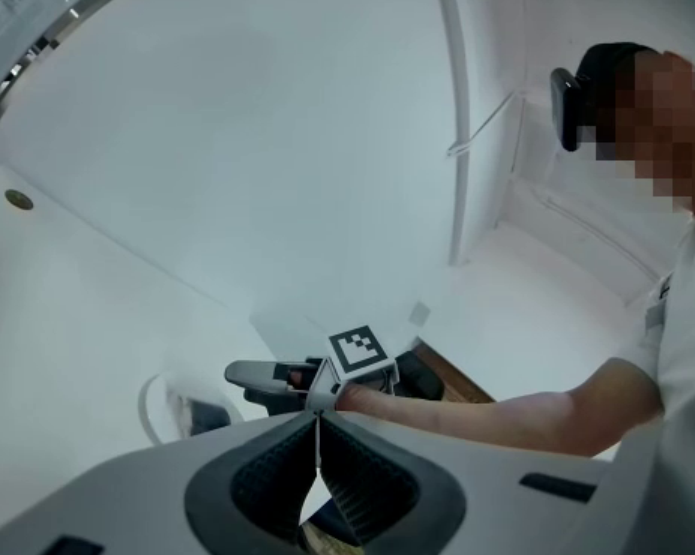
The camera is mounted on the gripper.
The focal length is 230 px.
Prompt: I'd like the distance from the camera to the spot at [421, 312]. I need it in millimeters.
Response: It's about 2098 mm away.

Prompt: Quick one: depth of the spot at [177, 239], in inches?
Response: Roughly 18.6 in from the viewpoint.

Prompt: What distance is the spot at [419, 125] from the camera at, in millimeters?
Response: Approximately 886 mm.

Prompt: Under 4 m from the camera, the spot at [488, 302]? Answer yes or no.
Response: yes

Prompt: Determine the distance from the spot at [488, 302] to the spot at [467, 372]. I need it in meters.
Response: About 0.695 m.

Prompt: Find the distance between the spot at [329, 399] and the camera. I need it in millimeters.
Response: The spot at [329, 399] sits about 204 mm away.

